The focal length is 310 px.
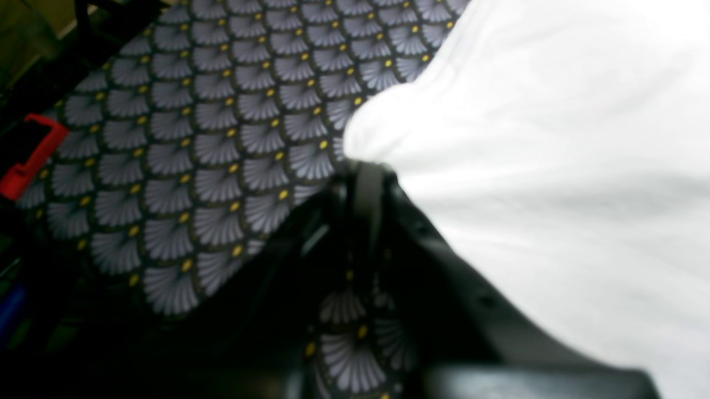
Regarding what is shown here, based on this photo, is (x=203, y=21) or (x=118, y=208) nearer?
(x=118, y=208)

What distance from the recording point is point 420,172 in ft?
0.567

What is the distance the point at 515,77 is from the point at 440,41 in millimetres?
61

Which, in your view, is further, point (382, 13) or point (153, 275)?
point (382, 13)

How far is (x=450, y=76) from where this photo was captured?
0.208 m

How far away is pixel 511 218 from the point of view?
0.170 m

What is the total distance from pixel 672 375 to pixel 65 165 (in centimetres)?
34.6

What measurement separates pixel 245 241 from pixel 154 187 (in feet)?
0.228

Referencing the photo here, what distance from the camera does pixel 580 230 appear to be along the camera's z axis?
16.6cm

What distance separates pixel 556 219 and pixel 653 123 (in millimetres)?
102

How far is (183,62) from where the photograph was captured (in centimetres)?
23.1

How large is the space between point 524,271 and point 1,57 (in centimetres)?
129.2

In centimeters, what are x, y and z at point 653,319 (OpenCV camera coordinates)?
(14.4, 5.8, 14.5)

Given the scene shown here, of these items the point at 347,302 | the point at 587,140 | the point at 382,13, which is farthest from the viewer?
the point at 382,13

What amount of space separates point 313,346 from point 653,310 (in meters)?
0.165

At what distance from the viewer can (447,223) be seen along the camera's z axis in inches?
6.62

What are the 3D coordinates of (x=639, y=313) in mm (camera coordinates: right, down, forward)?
(138, 55, 146)

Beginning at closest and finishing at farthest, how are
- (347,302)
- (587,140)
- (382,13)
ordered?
(347,302) → (587,140) → (382,13)

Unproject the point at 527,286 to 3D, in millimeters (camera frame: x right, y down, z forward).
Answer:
(87, 44, 154)

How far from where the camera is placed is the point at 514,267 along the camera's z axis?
158 mm

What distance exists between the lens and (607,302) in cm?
14.9

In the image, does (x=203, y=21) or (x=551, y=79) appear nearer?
(x=551, y=79)

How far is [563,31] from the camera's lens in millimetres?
231
